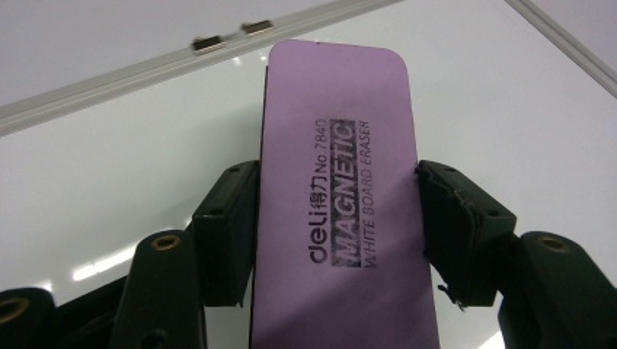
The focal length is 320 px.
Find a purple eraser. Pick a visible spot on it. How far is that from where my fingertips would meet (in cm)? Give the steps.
Where the fingertips would meet: at (335, 195), depth ≈ 11.4 cm
Purple eraser: at (344, 293), depth ≈ 7.8 cm
Ahead = object depth - fingertip depth = 7.8 - 11.4 = -3.6 cm
Right of the fingertips ≈ -0.1 cm
Down from the fingertips ≈ 2.2 cm
Total distance = sqrt(ahead^2 + right^2 + down^2) = sqrt((-3.6)^2 + (-0.1)^2 + 2.2^2) = 4.2 cm
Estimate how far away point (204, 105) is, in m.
0.176
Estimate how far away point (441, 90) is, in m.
0.198
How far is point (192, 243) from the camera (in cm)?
6.5
